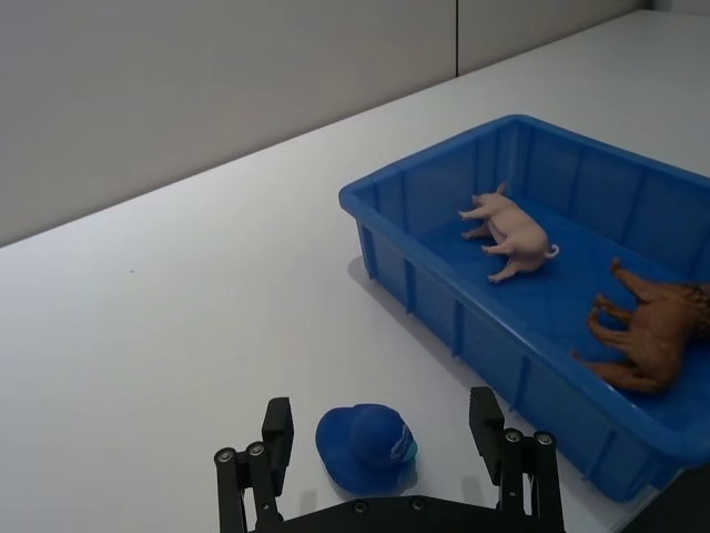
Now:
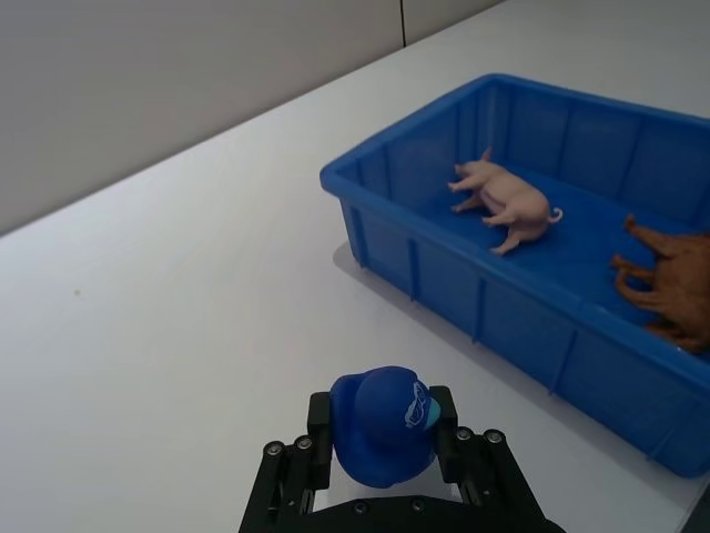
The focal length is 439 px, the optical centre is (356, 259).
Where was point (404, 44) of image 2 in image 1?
[456, 75]
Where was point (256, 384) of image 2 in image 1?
[262, 366]
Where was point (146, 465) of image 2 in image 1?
[164, 417]
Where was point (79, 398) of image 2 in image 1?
[122, 356]
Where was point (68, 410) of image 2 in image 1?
[112, 365]
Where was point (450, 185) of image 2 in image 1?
[461, 214]
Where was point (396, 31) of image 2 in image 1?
[449, 62]
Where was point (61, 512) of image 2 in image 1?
[96, 441]
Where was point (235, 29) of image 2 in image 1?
[297, 54]
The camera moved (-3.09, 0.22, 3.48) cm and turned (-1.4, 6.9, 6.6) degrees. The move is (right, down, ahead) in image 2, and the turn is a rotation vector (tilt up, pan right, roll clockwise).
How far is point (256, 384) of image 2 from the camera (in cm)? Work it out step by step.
Match in image 1: (262, 366)
Lens distortion: small
Without the rotation = (262, 366) rotated by (1.4, -6.9, -6.6) degrees = (219, 371)
Parallax in x = 219 - 256 = -37 px
Pixels from centre = 219 - 356 = -137 px
Depth = (focal length * move right - pixels from centre * move ahead) / parallax = (439 * (-3.09) - (-137) * 3.48) / (-37) = (-1356.51 - (-476.76)) / (-37) = -879.75 / (-37) = 23.8 cm
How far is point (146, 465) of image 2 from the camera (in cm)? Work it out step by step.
Match in image 1: (164, 417)
Lens distortion: small
Without the rotation = (164, 417) rotated by (1.4, -6.9, -6.6) degrees = (120, 439)
Parallax in x = 120 - 146 = -26 px
Pixels from centre = 120 - 356 = -236 px
Depth = (focal length * move right - pixels from centre * move ahead) / parallax = (439 * (-3.09) - (-236) * 3.48) / (-26) = (-1356.51 - (-821.28)) / (-26) = -535.23 / (-26) = 20.6 cm
